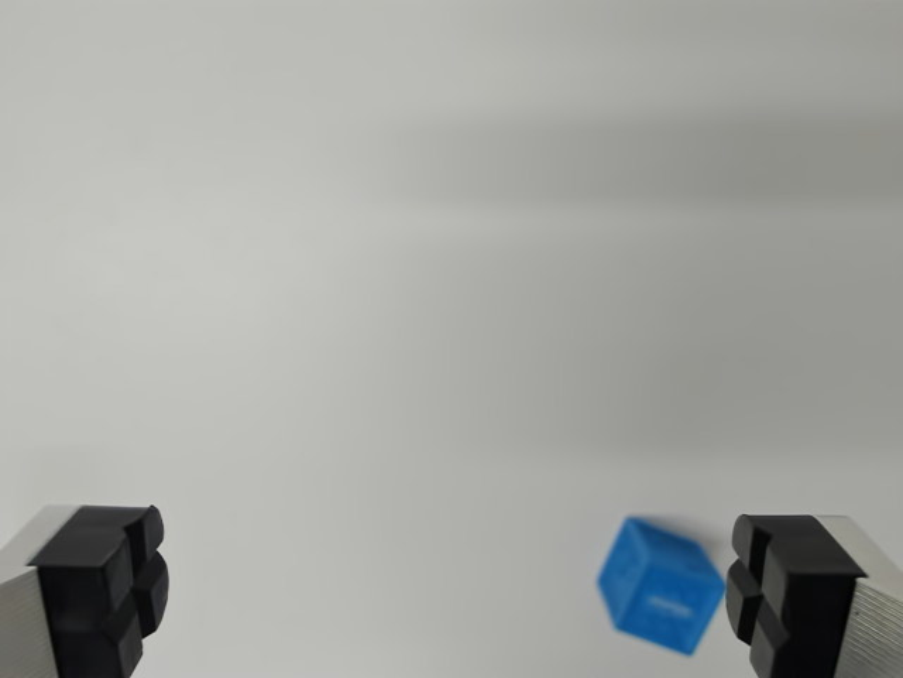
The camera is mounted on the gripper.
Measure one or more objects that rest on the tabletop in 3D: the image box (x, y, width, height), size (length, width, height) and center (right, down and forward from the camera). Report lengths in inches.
1. blue cube: [598, 518, 127, 137], [2.3, 2.3, 2.0], [5.2, 6.0, 18.1] in

